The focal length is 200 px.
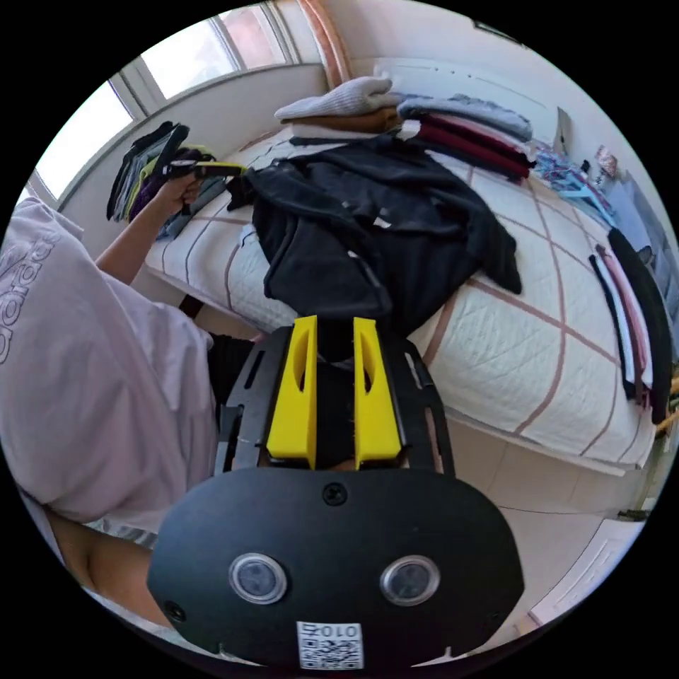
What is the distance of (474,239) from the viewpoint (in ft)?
0.60

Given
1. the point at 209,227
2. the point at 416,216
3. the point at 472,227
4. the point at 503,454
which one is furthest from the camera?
the point at 503,454

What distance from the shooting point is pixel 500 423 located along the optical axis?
0.21 m

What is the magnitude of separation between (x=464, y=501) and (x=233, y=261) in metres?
0.40

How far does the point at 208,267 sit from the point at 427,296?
1.310 feet

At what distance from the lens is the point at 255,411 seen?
0.229ft

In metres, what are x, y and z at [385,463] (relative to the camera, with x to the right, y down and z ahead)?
(0.016, 0.041, 0.061)

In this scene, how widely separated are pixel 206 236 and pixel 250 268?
0.21 metres

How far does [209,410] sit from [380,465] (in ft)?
0.91

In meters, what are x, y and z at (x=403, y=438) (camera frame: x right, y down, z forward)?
(0.023, 0.032, 0.063)

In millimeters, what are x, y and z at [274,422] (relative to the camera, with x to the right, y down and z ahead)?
(-23, 28, 67)

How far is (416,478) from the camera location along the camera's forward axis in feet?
0.15

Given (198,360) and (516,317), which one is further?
(198,360)

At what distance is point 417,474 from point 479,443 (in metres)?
0.81

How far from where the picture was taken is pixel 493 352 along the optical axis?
185mm

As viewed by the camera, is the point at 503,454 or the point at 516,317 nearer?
the point at 516,317

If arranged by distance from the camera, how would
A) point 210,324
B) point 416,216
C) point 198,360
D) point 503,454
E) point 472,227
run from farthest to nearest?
1. point 210,324
2. point 503,454
3. point 198,360
4. point 416,216
5. point 472,227

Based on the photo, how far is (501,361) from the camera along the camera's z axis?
0.593 feet

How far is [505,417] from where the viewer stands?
197 mm

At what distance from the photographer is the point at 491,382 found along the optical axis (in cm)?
19.0

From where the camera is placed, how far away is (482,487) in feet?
1.72

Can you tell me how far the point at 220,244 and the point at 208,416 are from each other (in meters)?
0.32

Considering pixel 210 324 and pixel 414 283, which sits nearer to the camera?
pixel 414 283
